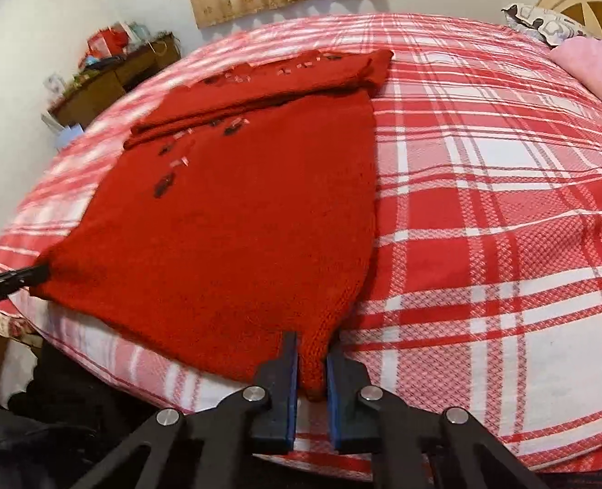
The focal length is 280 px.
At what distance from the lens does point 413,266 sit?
12.4 cm

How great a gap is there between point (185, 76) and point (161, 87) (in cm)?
7.6

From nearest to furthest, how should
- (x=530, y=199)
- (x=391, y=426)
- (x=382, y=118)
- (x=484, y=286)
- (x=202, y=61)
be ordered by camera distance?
(x=391, y=426)
(x=484, y=286)
(x=530, y=199)
(x=382, y=118)
(x=202, y=61)

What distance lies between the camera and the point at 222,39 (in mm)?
1146

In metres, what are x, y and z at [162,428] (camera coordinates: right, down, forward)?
(-0.037, 0.048, 0.056)

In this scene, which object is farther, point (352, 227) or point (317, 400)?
point (352, 227)

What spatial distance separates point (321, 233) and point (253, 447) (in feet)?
0.375

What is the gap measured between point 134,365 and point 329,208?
167 mm

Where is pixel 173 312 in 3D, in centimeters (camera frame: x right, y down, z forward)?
(-7.9, 4.1, 15.7)

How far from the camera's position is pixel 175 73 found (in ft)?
2.384

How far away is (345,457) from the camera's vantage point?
96mm

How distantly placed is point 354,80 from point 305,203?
178mm

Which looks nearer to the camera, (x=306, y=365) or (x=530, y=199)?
(x=306, y=365)

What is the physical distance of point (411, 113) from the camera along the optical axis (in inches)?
9.06

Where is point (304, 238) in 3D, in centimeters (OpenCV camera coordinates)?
(0.2, -0.3, 15.6)

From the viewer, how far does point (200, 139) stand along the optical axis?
283mm

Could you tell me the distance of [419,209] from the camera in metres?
0.148

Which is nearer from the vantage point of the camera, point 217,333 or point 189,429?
point 189,429

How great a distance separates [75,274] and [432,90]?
1.431ft

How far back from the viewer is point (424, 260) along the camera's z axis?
0.407 feet

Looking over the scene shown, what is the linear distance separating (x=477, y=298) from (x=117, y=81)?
2.351 meters

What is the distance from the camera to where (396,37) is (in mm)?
478

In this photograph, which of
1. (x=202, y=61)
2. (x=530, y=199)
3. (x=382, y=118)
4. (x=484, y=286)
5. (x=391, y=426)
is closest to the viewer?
(x=391, y=426)
